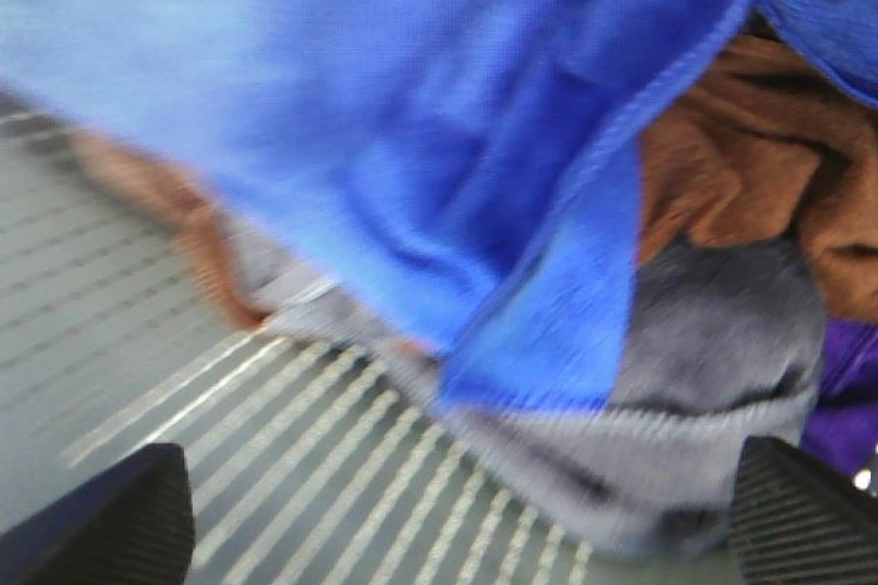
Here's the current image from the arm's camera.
Q: Please give the three-axis offset from the jaws to the brown cloth at <754, 178>.
A: 79mm to the right, 36mm up, 88mm forward
Q: Nearer to the end effector: the purple cloth at <870, 381> or the grey cloth at <696, 365>?
A: The grey cloth
Q: To get the tool pointing straight at the towel at <391, 148>, which way do I go and by how much?
A: 17mm to the left, 43mm up
